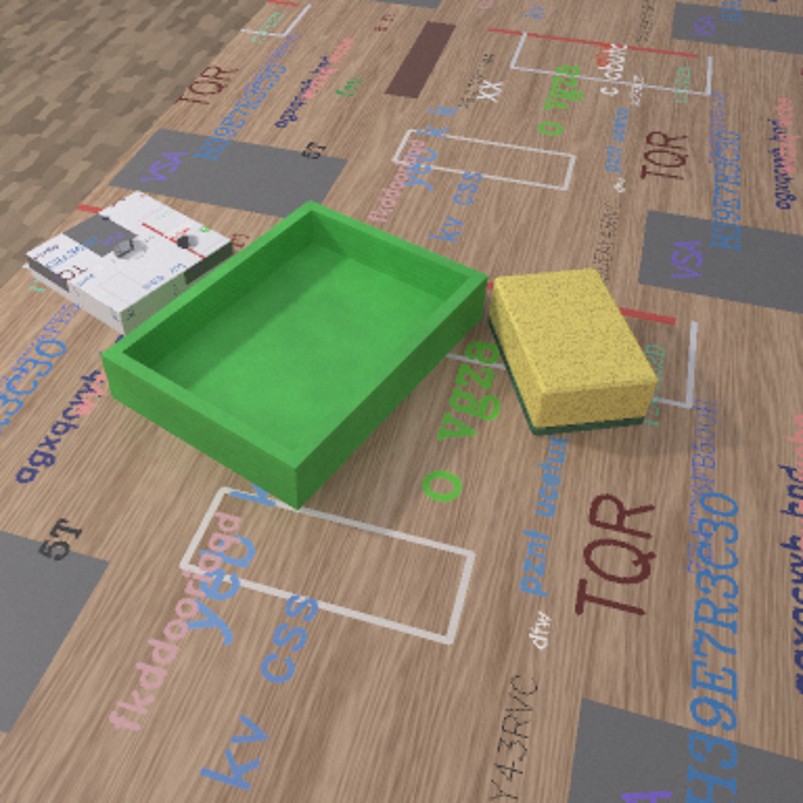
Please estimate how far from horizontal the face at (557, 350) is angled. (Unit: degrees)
Approx. 0°.
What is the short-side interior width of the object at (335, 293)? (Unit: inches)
Approx. 4.9 inches.
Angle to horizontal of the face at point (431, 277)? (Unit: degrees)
Approx. 90°.
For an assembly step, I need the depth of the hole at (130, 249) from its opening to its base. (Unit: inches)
Approx. 0.3 inches.
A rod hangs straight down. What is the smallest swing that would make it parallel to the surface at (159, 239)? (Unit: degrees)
Approx. 89°.
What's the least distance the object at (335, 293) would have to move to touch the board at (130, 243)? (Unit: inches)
Approx. 1.1 inches.
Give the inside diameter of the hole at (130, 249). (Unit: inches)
Approx. 0.9 inches.
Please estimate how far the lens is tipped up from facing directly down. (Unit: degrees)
Approx. 44°.
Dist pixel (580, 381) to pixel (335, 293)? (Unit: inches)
Approx. 6.9 inches.
